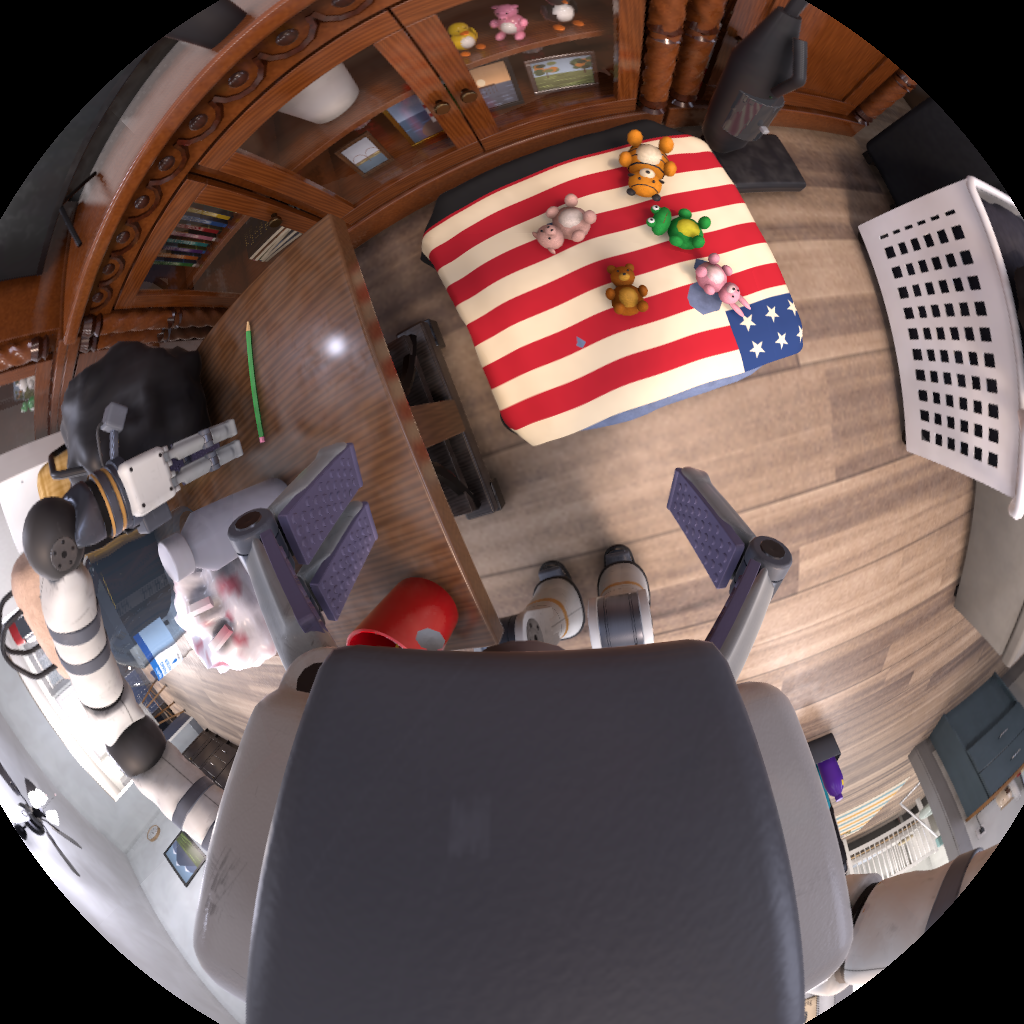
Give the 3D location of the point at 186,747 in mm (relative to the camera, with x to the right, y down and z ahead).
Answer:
(-4851, 3510, 2824)

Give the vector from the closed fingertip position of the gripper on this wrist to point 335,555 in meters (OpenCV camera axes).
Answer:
(-0.061, 0.024, -0.024)

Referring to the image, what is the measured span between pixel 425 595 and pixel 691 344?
0.585 meters

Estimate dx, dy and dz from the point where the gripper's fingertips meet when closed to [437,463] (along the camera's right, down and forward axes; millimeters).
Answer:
(-141, -81, 516)

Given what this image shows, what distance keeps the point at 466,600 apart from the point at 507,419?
0.386m

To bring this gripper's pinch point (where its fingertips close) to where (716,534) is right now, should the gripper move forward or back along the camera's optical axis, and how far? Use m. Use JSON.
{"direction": "back", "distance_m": 0.035}

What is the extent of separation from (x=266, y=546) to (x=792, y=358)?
0.935 metres

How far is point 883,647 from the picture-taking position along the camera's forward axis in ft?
2.412

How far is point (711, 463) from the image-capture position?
2.343ft

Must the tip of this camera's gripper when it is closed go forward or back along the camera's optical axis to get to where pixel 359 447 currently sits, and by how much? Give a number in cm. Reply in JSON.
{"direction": "forward", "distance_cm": 23.6}

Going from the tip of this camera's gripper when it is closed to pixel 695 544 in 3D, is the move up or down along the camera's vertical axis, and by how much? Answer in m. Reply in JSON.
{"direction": "down", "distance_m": 0.020}

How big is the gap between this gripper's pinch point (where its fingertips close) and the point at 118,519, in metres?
0.345

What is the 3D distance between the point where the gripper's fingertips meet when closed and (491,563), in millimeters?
808

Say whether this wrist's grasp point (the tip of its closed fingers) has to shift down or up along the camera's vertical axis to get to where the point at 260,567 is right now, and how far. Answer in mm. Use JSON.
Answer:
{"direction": "down", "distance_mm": 22}

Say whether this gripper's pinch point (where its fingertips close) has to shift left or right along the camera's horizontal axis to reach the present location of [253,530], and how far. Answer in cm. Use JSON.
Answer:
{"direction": "left", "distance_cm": 6.9}

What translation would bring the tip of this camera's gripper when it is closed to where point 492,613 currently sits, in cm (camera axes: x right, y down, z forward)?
(-2.7, 13.7, 30.2)

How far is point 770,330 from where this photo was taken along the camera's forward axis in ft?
1.551

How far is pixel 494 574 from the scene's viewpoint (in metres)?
0.935

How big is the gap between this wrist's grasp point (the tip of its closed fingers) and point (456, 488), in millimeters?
592

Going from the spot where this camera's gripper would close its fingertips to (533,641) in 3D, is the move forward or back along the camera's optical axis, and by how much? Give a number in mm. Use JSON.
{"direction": "back", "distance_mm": 106}
